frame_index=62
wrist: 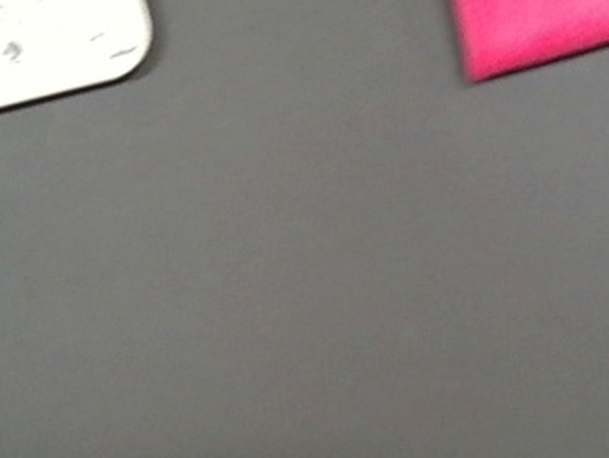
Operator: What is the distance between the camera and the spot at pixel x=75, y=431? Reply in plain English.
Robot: The spot at pixel x=75, y=431 appears at a camera distance of 24.6 in.
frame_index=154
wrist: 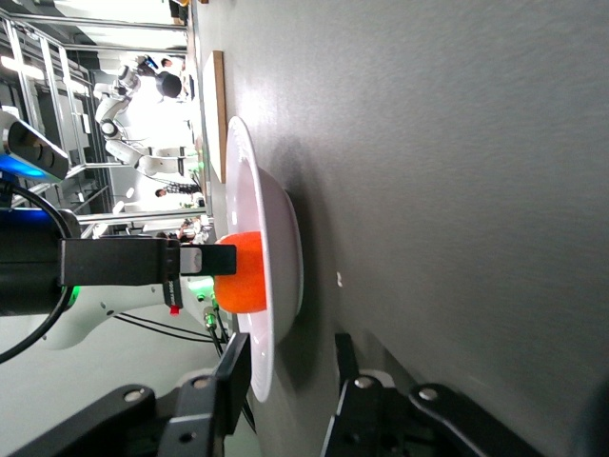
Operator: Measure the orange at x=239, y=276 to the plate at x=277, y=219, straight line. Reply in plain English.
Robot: The actual distance between the orange at x=239, y=276 and the plate at x=277, y=219 is close to 2.2 in.
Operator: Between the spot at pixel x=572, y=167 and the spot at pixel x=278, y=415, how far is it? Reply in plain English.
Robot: A string stretched from the spot at pixel x=278, y=415 to the spot at pixel x=572, y=167 would measure 15.8 in.
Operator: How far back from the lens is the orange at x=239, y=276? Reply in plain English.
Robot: The distance between the camera and the orange at x=239, y=276 comes out to 10.1 in.
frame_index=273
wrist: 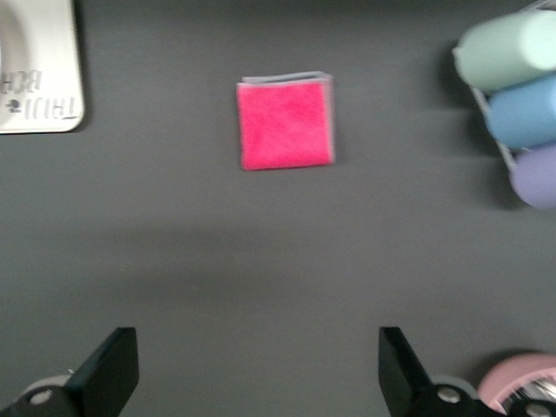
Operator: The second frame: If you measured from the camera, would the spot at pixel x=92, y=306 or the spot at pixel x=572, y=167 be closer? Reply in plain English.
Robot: The spot at pixel x=92, y=306 and the spot at pixel x=572, y=167 differ in depth, and the closer of them is the spot at pixel x=572, y=167.
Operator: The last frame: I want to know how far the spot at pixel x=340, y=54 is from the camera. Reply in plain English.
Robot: The estimated depth of the spot at pixel x=340, y=54 from the camera is 21.0 in.
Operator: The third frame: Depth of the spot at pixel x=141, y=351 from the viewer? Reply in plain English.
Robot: Judging by eye, the spot at pixel x=141, y=351 is 25.5 in from the camera.
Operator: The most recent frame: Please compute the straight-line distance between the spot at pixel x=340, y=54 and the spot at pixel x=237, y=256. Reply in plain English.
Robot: Straight-line distance, the spot at pixel x=340, y=54 to the spot at pixel x=237, y=256: 12.4 in.
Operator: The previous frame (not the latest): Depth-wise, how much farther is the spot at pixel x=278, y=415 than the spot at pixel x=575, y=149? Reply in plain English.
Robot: The depth of the spot at pixel x=278, y=415 exceeds that of the spot at pixel x=575, y=149 by 13.0 in.
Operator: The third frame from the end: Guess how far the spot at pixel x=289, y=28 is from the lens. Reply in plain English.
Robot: The spot at pixel x=289, y=28 is at a depth of 22.7 in.
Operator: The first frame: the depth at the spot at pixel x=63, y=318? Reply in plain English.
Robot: The distance from the camera to the spot at pixel x=63, y=318 is 24.4 in.
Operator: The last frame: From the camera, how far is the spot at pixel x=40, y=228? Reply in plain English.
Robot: Along the camera's viewing axis, the spot at pixel x=40, y=228 is 24.3 in out.
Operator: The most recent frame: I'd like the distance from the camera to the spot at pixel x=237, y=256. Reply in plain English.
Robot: Judging by eye, the spot at pixel x=237, y=256 is 23.8 in from the camera.
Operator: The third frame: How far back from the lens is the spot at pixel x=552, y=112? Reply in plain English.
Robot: The distance between the lens and the spot at pixel x=552, y=112 is 15.2 in.
